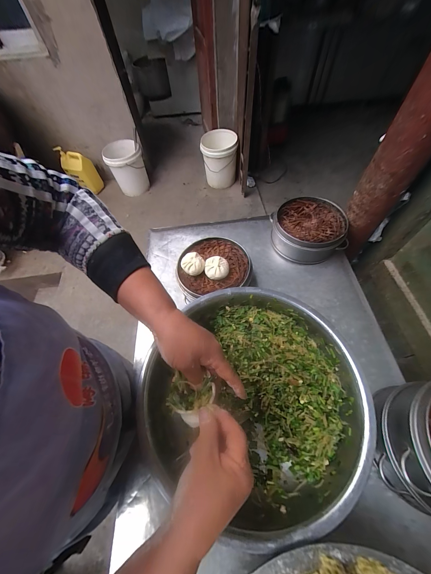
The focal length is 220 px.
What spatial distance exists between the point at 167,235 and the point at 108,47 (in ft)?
4.467

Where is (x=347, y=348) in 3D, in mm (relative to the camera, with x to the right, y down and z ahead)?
(240, 113, 406)

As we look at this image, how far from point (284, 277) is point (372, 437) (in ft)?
1.238

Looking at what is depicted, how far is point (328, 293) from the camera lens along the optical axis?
1.879 feet

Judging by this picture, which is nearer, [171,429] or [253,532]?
[253,532]

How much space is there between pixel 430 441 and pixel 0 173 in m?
0.602

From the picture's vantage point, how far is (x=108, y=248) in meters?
0.273

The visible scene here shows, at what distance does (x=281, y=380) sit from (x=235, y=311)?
0.170 m

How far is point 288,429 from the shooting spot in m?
0.410

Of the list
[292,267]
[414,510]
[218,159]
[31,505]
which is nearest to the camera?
[31,505]

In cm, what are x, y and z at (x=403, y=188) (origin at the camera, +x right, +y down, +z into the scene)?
(39.4, -20.6, 46.7)

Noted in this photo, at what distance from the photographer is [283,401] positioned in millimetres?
425

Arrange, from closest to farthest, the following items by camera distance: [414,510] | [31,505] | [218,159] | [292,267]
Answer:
[31,505]
[414,510]
[292,267]
[218,159]

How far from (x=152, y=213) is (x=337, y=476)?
1924 mm

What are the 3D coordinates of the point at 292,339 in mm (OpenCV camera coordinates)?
(157, 107, 454)

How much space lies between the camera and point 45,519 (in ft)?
0.551

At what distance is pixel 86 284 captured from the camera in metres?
1.555

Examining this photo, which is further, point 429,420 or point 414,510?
point 414,510

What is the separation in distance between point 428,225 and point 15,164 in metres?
0.720

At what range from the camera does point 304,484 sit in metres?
0.365

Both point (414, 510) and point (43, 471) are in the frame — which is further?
point (414, 510)

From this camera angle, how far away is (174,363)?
0.857 ft

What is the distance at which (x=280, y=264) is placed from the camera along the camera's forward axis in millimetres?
632
